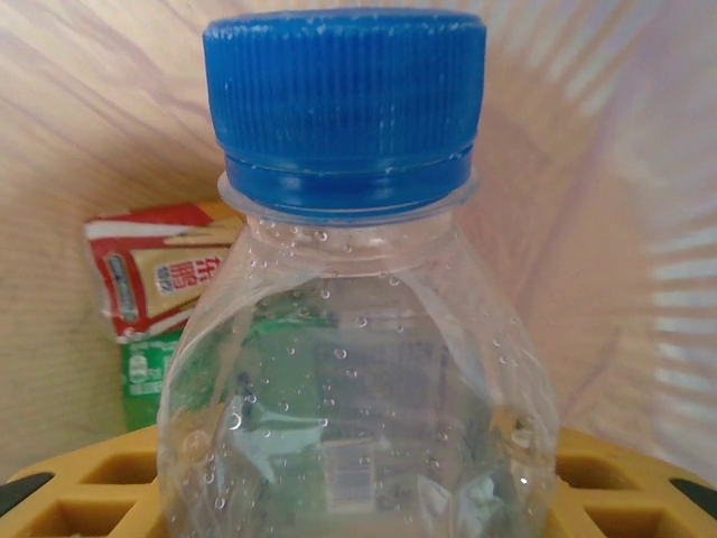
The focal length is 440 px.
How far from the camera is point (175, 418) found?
7.5 centimetres

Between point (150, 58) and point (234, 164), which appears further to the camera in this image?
point (150, 58)

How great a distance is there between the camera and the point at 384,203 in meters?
0.07

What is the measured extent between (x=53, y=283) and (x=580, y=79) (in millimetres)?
232

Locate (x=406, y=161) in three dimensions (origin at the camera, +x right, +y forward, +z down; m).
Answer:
(0.007, 0.064, -0.015)

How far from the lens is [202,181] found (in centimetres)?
21.8

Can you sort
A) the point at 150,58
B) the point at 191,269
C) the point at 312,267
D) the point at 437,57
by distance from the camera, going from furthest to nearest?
the point at 191,269 → the point at 150,58 → the point at 312,267 → the point at 437,57

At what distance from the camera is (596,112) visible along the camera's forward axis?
0.09m

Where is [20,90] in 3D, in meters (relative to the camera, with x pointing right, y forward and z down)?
(-0.108, 0.142, -0.057)

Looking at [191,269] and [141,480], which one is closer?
[141,480]

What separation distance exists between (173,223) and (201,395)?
0.14m

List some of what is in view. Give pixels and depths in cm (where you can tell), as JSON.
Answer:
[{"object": "clear bottle", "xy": [359, 337]}, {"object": "blue cap", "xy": [345, 101], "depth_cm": 5.7}]

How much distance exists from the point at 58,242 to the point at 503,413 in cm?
21.7

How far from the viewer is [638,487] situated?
61mm

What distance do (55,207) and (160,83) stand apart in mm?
96

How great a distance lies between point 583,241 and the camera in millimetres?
109

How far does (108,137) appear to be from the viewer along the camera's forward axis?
0.18 meters

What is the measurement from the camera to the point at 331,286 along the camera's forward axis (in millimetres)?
77
